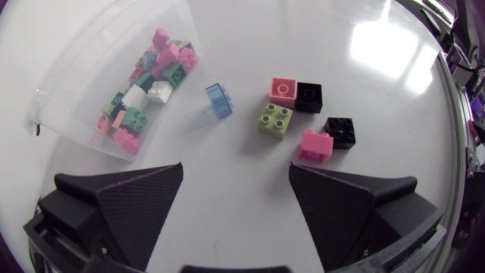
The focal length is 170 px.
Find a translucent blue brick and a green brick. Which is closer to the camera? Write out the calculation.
Translucent blue brick: at (216, 91), depth ≈ 21.2 cm
Green brick: at (273, 121), depth ≈ 18.7 cm
Comparison: 18.7 < 21.2
Closer: green brick
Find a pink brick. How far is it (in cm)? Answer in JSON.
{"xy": [317, 143], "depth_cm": 15.2}
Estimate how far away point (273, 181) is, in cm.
17.4
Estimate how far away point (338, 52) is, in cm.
23.9
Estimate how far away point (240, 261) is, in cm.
13.9
